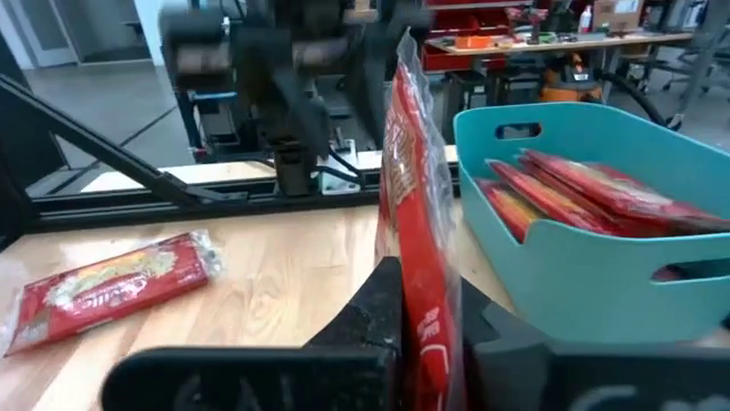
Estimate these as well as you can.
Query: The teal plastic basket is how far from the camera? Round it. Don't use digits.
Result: Twenty-four centimetres
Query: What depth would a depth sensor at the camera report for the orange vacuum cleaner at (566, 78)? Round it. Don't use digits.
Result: Two hundred sixty centimetres
